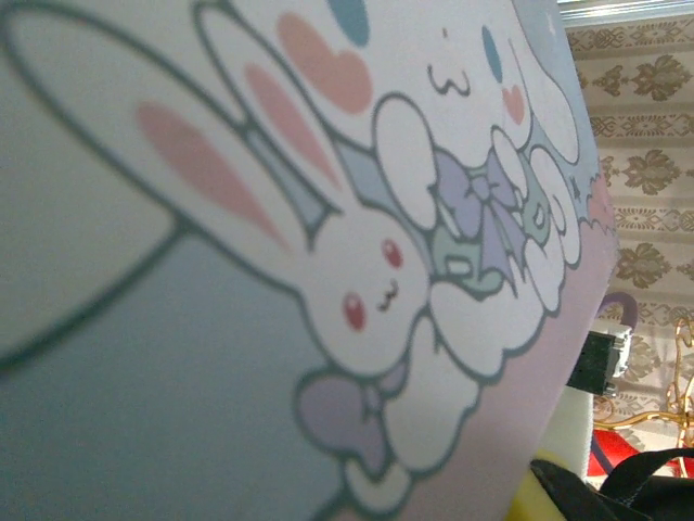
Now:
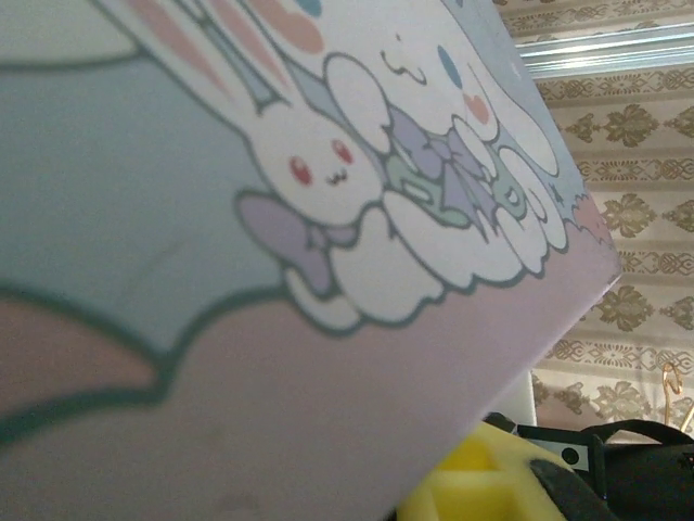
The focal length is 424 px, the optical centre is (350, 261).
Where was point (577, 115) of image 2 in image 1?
[605, 67]
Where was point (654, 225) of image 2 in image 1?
[678, 182]
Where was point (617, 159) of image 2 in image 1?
[644, 113]
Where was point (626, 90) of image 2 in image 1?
[659, 40]
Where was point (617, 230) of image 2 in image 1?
[639, 187]
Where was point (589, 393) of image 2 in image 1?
hidden
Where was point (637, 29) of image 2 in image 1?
out of view
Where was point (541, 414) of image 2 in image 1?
hidden
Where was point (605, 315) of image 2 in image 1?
[621, 272]
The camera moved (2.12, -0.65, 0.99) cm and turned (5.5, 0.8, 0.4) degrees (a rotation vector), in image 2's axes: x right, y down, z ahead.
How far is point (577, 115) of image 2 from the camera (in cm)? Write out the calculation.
Same point in image 1: (605, 67)
Lens distortion: small
Corrected for the turn = (605, 67) rotated by (-5.5, -0.8, -0.4) degrees = (586, 114)
Disparity in x = 586 - 577 = 9 px, too small to triangulate
Depth ≈ 68.1 cm
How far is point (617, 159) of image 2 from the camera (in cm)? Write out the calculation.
Same point in image 1: (644, 113)
Lens distortion: small
Corrected for the turn = (644, 113) rotated by (-5.5, -0.8, -0.4) degrees = (626, 157)
Disparity in x = 626 - 617 = 9 px, too small to triangulate
Depth ≈ 65.3 cm
